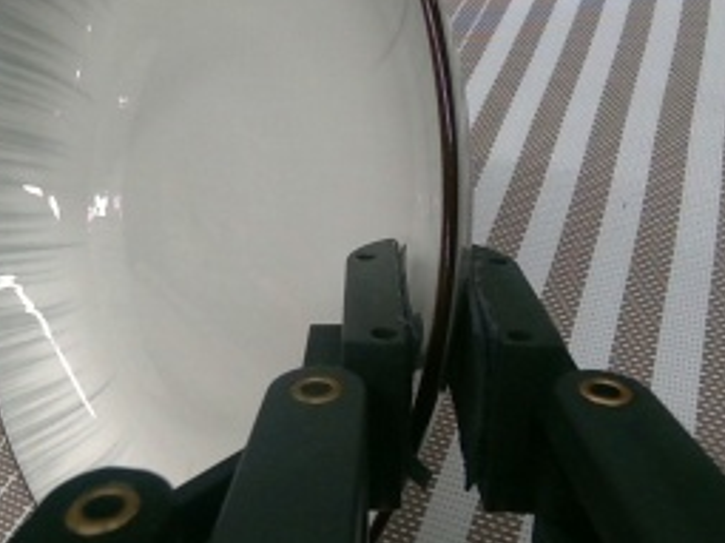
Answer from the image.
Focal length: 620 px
- Need to know the nearer one: point (481, 180) or point (189, 461).
- Point (189, 461).
- What's the camera depth reading for point (632, 208) in cm? Spell it out.
- Twenty centimetres.
- I'm checking: point (1, 371) further than 8 centimetres from the camera? (yes/no)
- Yes.
- What is the distance between the camera and point (430, 180) in cm? Spell it out.
- Eleven centimetres.
